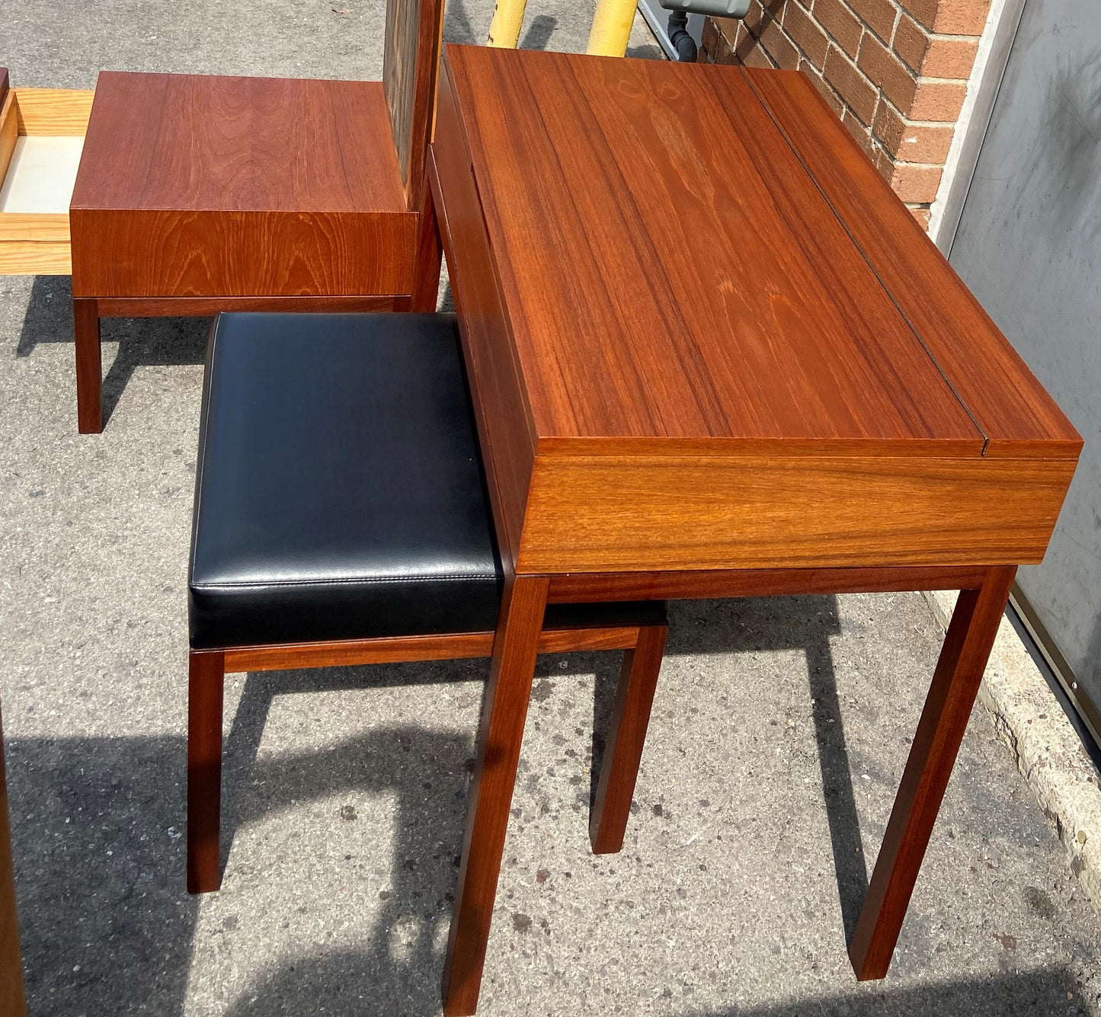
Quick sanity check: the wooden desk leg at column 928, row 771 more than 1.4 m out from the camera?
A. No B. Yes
B
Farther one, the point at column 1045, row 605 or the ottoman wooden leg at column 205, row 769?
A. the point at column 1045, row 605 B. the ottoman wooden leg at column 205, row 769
A
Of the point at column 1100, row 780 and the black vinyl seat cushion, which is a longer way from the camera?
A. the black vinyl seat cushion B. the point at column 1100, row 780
B
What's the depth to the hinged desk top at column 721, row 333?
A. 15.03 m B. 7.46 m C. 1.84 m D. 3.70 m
C
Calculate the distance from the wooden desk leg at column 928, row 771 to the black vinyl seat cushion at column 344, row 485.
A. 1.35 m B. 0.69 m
B
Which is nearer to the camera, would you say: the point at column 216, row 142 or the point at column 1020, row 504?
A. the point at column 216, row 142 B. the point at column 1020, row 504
B
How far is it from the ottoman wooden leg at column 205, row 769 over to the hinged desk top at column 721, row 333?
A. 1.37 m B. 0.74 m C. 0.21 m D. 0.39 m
B
